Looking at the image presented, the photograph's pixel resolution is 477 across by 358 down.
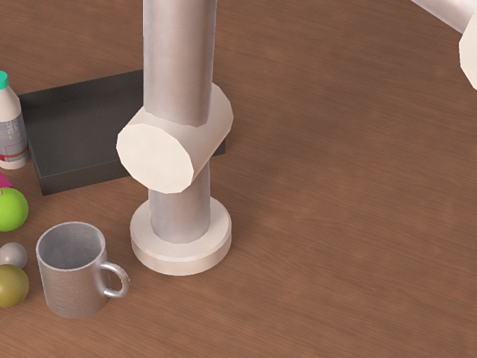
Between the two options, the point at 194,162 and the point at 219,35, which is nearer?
the point at 194,162

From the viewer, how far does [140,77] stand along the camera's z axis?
155.0 centimetres

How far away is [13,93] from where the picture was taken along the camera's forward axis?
1.343 meters

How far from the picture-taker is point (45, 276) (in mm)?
1154

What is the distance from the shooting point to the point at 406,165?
4.660 ft

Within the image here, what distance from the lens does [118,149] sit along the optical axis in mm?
1144

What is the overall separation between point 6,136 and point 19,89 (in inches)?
8.46

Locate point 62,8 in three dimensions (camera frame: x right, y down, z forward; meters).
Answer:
(-0.334, -0.325, 1.751)

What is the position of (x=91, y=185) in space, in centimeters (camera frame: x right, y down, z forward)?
(-22.1, 1.0, 138.2)

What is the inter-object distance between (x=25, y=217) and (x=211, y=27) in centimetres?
43.9

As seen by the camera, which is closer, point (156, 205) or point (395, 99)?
point (156, 205)

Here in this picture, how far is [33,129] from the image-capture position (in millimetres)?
1475

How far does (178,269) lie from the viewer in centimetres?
123.5

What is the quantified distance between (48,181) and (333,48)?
0.595m

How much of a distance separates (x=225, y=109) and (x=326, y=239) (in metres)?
0.261

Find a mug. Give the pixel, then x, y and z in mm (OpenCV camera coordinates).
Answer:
[81,283], at (-196, 130, 1150)

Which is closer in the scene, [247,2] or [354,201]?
[354,201]

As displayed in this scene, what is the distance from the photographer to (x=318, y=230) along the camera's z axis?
4.309 feet
